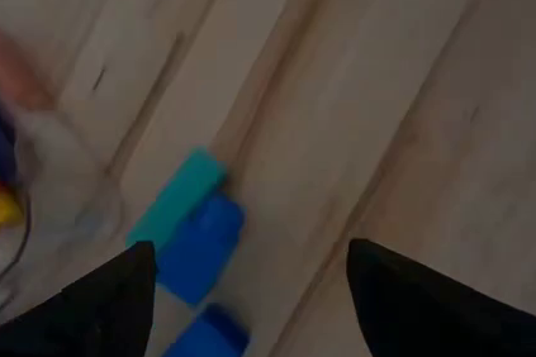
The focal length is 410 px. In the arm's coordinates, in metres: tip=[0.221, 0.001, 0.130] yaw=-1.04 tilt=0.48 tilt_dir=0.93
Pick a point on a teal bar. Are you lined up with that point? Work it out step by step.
Teal bar: pixel (176, 199)
Spot straight below the gripper: (283, 243)
Offset right in the picture ≈ -0.061 m
Offset up in the picture ≈ 0.027 m
Picture right, in the arm's axes = (cos(yaw), sin(yaw)) = (cos(-1.04), sin(-1.04)) = (0.506, -0.862)
Picture up, in the arm's axes = (-sin(yaw), cos(yaw)) = (0.862, 0.506)
Move = offset right * picture right + offset up * picture up = -0.061 * (0.506, -0.862) + 0.027 * (0.862, 0.506) = (-0.008, 0.066) m
Target = tip + move = (0.221, 0.001) + (-0.008, 0.066) = (0.213, 0.067) m
Distance to move = sqrt((-0.008)^2 + 0.066^2) = 0.066 m
Lined up (within 0.02 m)? 0.066 >= 0.02, so no
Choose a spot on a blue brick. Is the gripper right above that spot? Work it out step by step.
Blue brick: pixel (199, 248)
Spot straight below the gripper: (283, 243)
Offset right in the picture ≈ -0.044 m
Offset up in the picture ≈ -0.002 m
Picture right, in the arm's axes = (cos(yaw), sin(yaw)) = (cos(-1.04), sin(-1.04)) = (0.506, -0.862)
Picture up, in the arm's axes = (-sin(yaw), cos(yaw)) = (0.862, 0.506)
Move = offset right * picture right + offset up * picture up = -0.044 * (0.506, -0.862) + (-0.002) * (0.862, 0.506) = (-0.024, 0.037) m
Target = tip + move = (0.221, 0.001) + (-0.024, 0.037) = (0.197, 0.038) m
Distance to move = sqrt((-0.024)^2 + 0.037^2) = 0.044 m
Lined up (within 0.02 m)? 0.044 >= 0.02, so no
